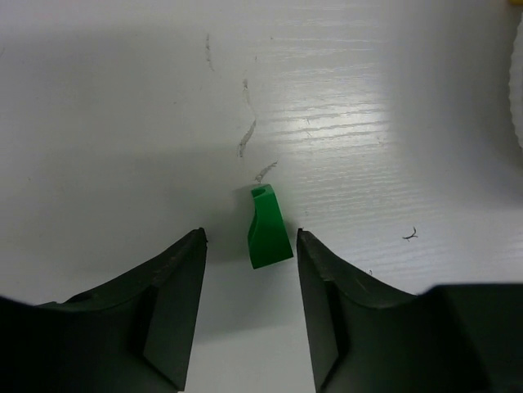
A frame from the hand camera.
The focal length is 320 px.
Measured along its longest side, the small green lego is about 3.4 centimeters.
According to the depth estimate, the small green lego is 13.9 centimeters from the camera.
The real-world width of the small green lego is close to 1.6 centimeters.
